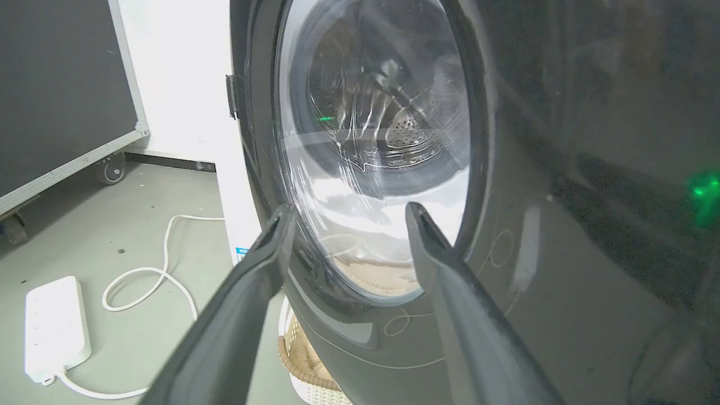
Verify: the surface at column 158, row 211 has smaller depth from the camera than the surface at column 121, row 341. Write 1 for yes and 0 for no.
0
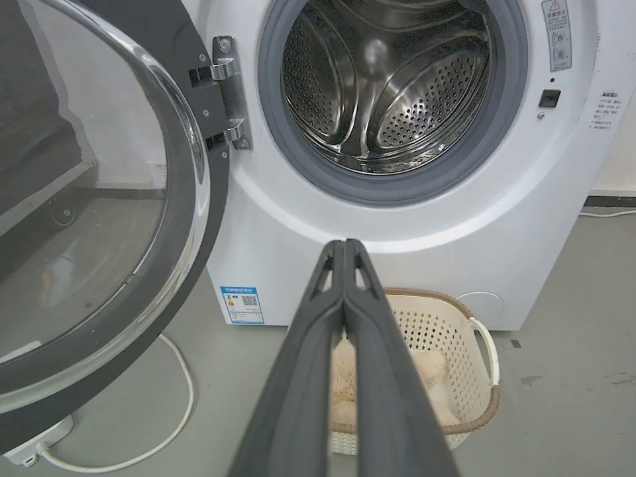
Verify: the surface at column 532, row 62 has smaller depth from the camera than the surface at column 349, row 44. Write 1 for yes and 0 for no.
1
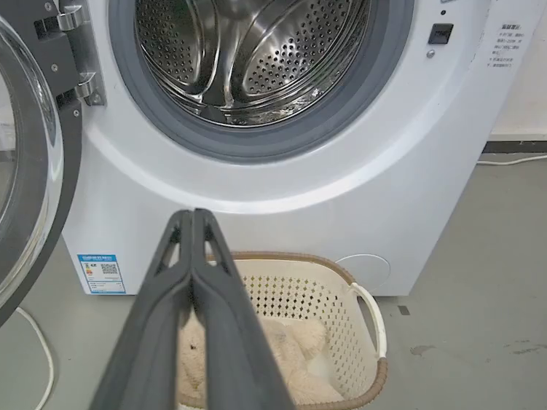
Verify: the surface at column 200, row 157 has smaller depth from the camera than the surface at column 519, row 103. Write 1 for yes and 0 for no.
1
